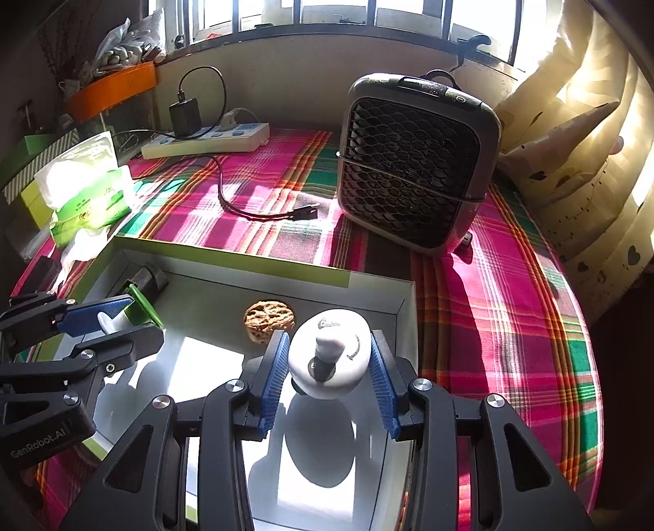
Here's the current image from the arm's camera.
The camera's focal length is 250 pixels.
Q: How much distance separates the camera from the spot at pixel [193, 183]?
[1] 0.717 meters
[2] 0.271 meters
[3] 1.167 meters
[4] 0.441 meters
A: 2
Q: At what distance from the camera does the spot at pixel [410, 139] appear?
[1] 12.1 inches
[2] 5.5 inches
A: 2
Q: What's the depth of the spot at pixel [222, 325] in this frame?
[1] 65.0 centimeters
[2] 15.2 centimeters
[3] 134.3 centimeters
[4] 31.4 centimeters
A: 2
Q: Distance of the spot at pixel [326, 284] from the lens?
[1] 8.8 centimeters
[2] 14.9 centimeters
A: 2
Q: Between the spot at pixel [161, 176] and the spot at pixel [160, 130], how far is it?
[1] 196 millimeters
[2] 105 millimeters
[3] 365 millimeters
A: 3
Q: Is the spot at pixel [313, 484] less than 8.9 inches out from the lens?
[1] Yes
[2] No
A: 1
